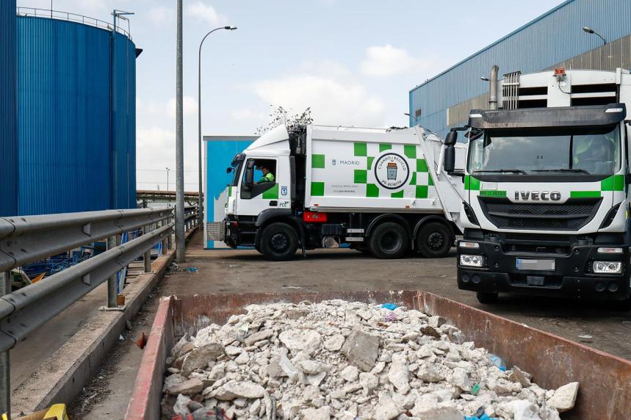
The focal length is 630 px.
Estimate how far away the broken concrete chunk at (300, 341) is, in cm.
376.2
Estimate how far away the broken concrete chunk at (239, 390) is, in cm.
312.5
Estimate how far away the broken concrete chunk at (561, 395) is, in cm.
308.8
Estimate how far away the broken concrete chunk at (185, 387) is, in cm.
310.2
